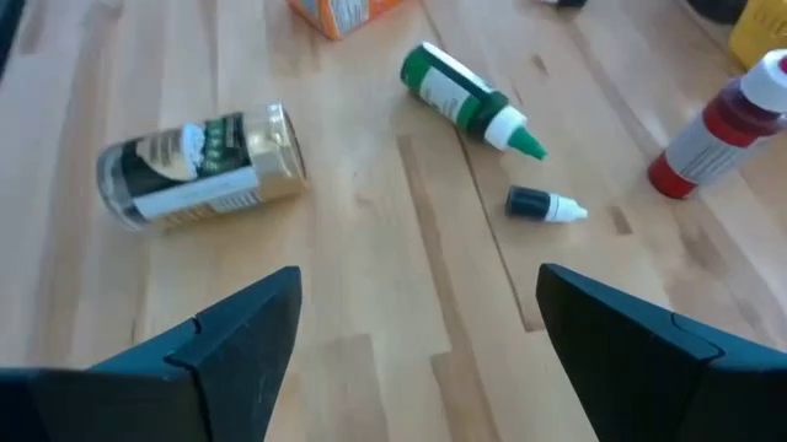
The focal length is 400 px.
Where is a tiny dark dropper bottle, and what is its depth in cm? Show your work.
Position in the image: (541, 205)
Endpoints: (507, 199), (587, 215)
Size in pixels = sqrt((587 - 507)^2 + (215 - 199)^2) = 82 px
Physical size ≈ 5.0 cm
Depth = focal length * physical size / size in pixels = 400 * 5.0 / 82 = 24.4 cm
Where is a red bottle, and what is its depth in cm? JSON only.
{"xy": [713, 129], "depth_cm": 21.1}
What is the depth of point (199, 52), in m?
0.345
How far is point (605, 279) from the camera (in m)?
0.238
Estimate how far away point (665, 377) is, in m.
0.065
